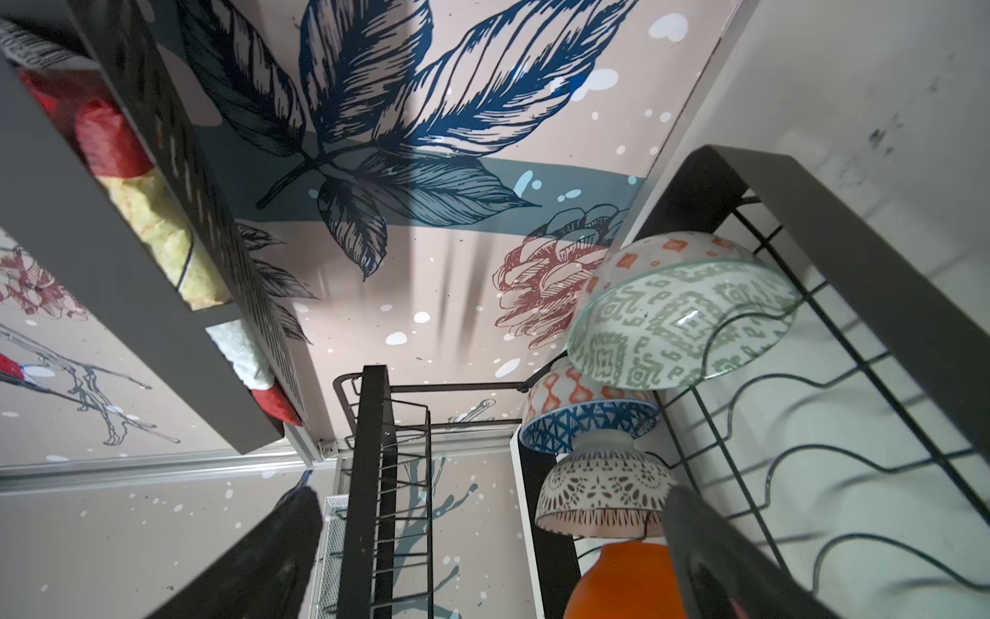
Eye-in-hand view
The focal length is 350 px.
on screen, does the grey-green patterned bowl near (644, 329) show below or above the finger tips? above
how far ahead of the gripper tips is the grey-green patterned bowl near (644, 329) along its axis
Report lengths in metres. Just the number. 0.156
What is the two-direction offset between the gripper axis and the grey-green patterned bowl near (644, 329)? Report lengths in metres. right by 0.113 and down by 0.042
